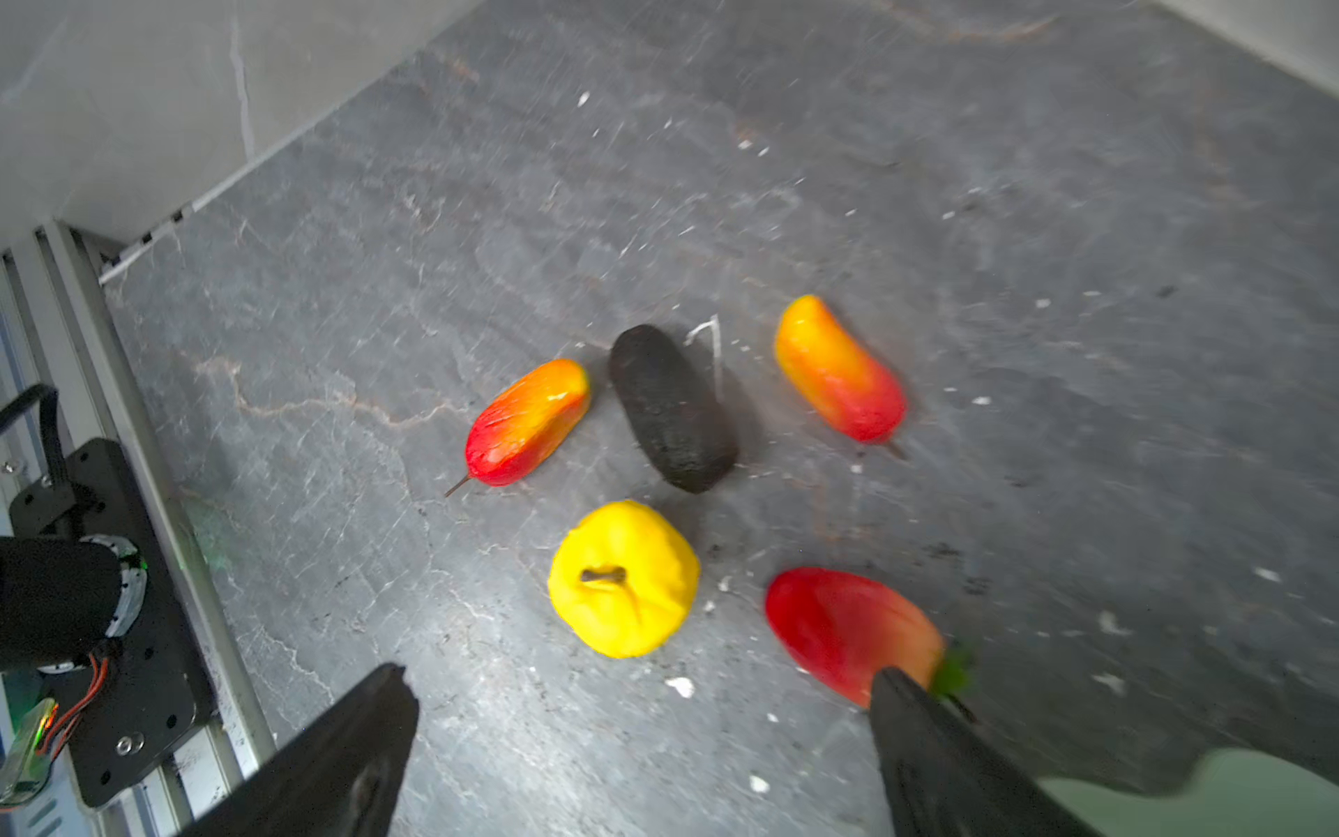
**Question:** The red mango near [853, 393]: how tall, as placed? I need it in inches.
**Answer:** 1.5

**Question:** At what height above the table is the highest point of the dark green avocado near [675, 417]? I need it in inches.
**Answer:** 1.7

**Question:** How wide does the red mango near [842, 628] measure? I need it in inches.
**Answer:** 1.8

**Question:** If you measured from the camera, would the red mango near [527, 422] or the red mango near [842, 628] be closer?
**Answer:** red mango near [842, 628]

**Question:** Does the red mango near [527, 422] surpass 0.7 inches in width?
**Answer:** yes

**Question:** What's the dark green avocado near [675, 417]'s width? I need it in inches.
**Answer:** 1.7

